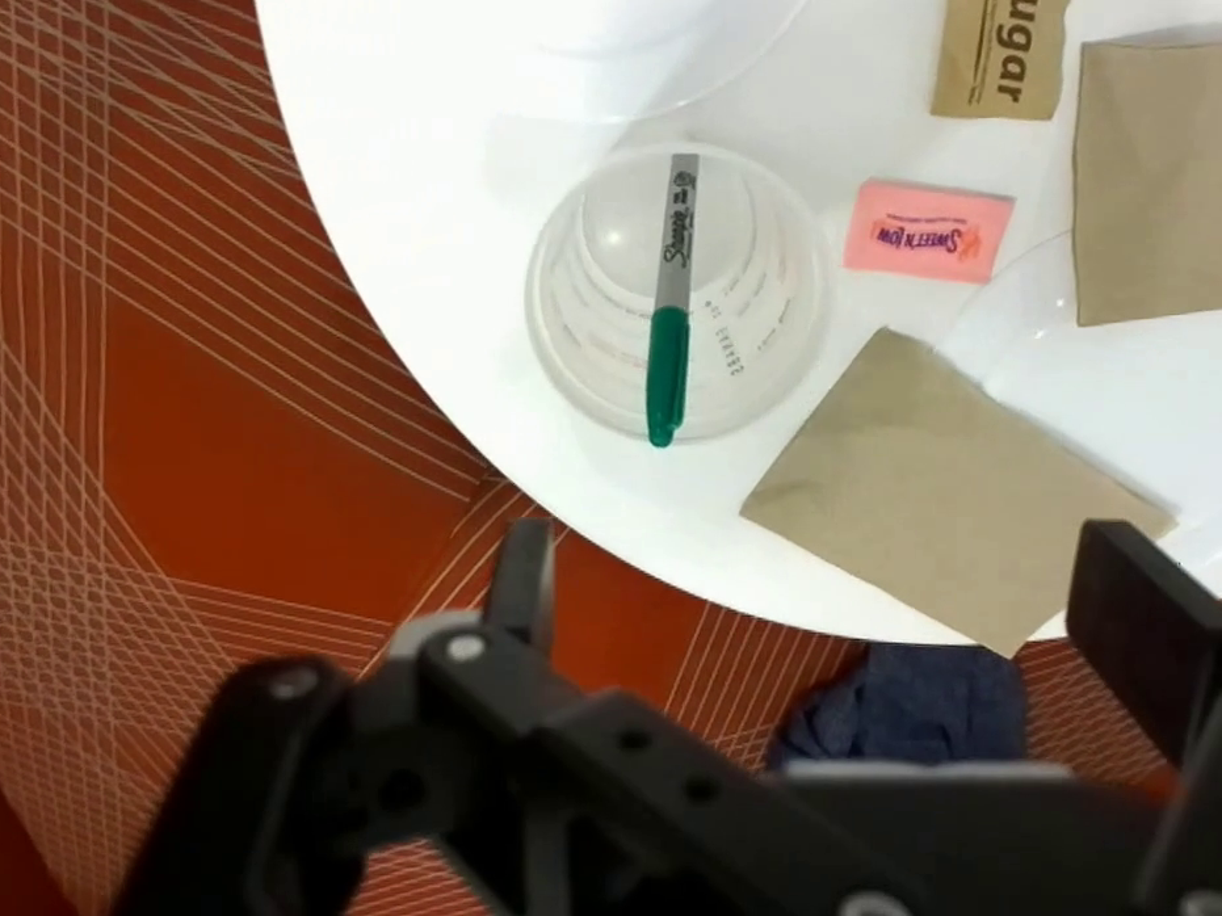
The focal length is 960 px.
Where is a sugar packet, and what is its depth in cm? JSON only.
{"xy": [1002, 43], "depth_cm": 35.7}
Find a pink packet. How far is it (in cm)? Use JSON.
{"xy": [927, 231], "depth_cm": 38.8}
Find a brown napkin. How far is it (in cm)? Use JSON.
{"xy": [950, 482], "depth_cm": 43.4}
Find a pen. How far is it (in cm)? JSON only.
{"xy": [670, 364], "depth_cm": 29.9}
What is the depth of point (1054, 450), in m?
0.426
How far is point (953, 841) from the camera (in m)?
0.087
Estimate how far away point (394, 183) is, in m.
0.377
